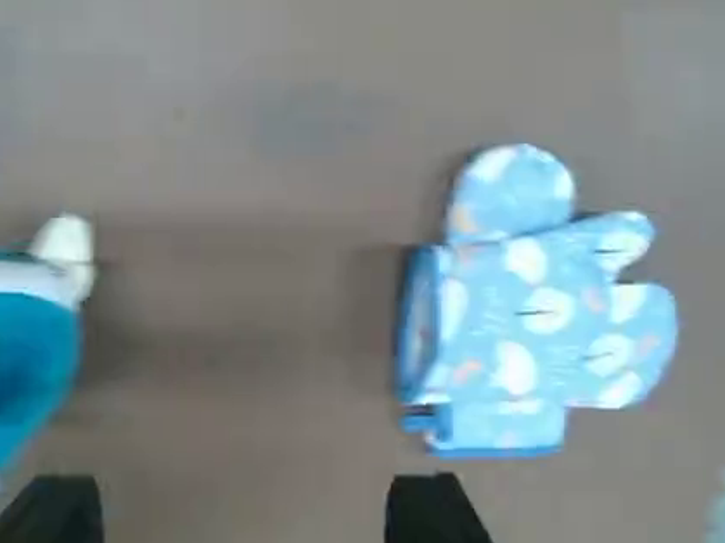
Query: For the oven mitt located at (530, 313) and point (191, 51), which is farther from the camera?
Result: the oven mitt located at (530, 313)
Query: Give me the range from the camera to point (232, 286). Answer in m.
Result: about 0.495 meters
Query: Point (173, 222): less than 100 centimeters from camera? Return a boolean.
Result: true
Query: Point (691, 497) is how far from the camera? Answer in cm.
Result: about 70.6 centimeters
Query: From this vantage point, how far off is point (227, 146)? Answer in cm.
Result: about 47.1 centimeters
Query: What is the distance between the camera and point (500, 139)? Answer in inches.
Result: about 21.4 inches
